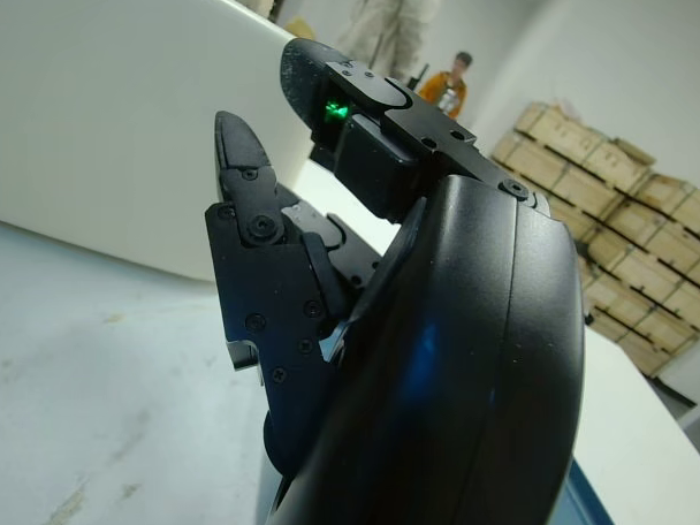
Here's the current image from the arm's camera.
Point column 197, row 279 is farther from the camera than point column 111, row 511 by 11.4 cm.
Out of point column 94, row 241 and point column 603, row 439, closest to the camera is point column 94, row 241.
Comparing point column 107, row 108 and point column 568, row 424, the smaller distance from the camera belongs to point column 568, row 424.
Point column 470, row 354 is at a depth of 5.0 cm.
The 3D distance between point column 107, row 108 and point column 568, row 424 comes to 21.3 cm.
